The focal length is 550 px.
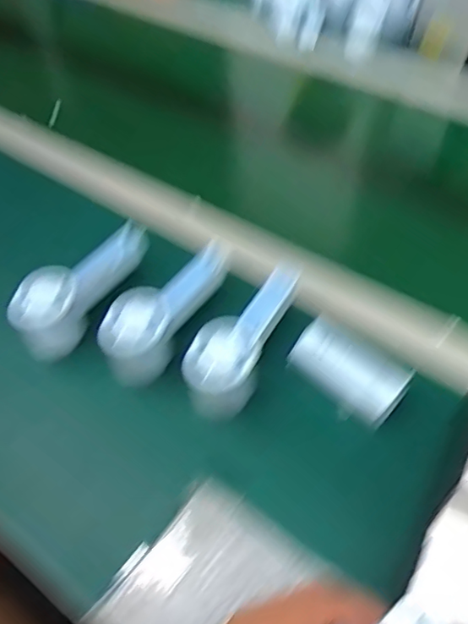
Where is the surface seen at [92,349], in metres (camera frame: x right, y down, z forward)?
(-0.143, 0.038, 0.555)

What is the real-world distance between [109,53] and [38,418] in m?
0.898

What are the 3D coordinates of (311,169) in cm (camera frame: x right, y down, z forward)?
(25.3, -46.6, 182.5)

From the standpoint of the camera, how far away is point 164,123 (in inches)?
55.84

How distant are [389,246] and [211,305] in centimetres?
59.6

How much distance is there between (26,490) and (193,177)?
4.031 feet

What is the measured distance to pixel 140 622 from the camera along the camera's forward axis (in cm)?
38.8

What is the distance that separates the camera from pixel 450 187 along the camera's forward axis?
973 millimetres

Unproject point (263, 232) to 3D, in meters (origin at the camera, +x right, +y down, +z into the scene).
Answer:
(0.106, -0.282, 1.966)

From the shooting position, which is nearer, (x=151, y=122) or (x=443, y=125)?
(x=443, y=125)

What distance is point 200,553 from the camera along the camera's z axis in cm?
41.6

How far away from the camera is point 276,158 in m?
1.741

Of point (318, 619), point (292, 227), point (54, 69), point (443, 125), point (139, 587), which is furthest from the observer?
point (292, 227)

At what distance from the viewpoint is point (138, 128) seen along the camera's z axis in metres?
1.365

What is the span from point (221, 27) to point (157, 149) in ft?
1.115

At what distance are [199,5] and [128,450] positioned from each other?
101.0 cm

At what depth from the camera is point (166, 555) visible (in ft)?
1.358

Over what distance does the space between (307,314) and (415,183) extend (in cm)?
55.6

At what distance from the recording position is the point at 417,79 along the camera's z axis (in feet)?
3.092

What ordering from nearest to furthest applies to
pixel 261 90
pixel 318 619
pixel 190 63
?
1. pixel 318 619
2. pixel 190 63
3. pixel 261 90

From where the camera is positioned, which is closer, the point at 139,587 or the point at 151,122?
the point at 139,587

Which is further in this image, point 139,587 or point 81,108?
point 81,108

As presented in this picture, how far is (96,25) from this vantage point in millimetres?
1118
